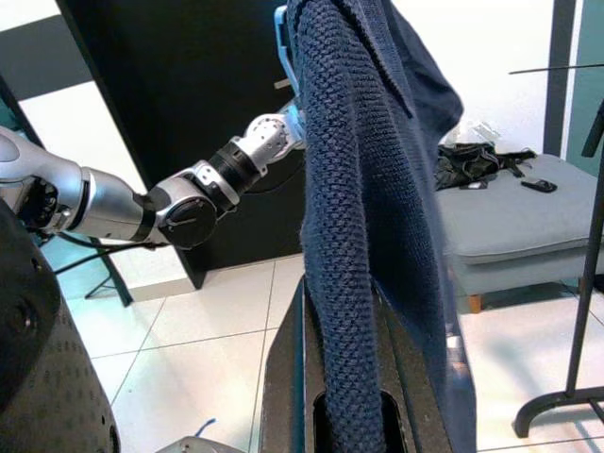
Q: Could you estimate how far pixel (x=526, y=425) is from the camera? No need to be exact. Say it as you would aloud.
A: eight hundred seventy-five millimetres
Q: hey which is further back, pixel (x=313, y=143) or pixel (x=101, y=422)
A: pixel (x=101, y=422)
Q: Pixel (x=70, y=15): more than 1700 millimetres from the lens or not?
A: no
Q: Let me know the depth of pixel (x=184, y=233). No need to be exact. Say it as you would aloud.
A: four hundred millimetres
Q: nearer the camera? pixel (x=74, y=395) or pixel (x=377, y=361)
A: pixel (x=377, y=361)
Q: How far does pixel (x=526, y=425) sit from pixel (x=101, y=422)? No need to be exact. Say it as you would aloud.
A: nine hundred sixty-one millimetres
Q: Length of the straight line joining pixel (x=74, y=395) and pixel (x=184, y=233)? No need to be exact. Say it as you would aloud.
A: one hundred ninety-three millimetres
